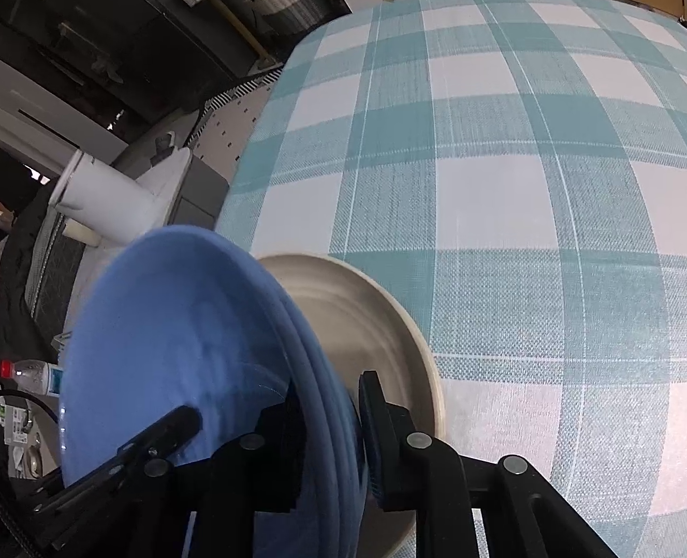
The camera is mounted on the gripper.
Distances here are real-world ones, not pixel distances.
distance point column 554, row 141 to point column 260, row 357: 24 cm.
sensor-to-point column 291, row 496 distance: 6 cm.
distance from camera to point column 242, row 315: 14 cm.
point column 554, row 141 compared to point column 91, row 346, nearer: Point column 91, row 346.
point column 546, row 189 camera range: 17 cm.
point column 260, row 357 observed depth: 15 cm.
